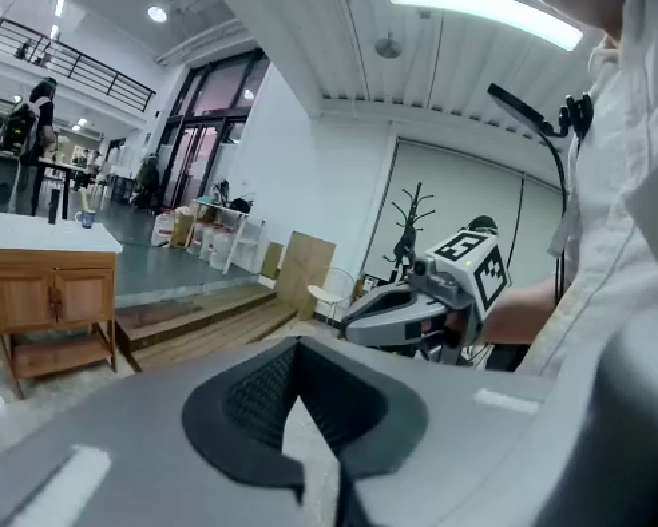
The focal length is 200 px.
- Estimate depth: the spot at pixel x=253, y=91. No need to be exact. Write numbers in words.
- three hundred ten centimetres
- If you measured from the camera, would the spot at pixel x=359, y=285 or the spot at pixel x=119, y=190 be closer?
- the spot at pixel x=359, y=285
- The spot at pixel x=335, y=134 vs the spot at pixel x=126, y=270: is the first one nearer the camera?
- no
- I'd like the distance from the camera to the spot at pixel x=290, y=92. No need to be exact. Write numbers in words.
- two hundred fifty-two centimetres
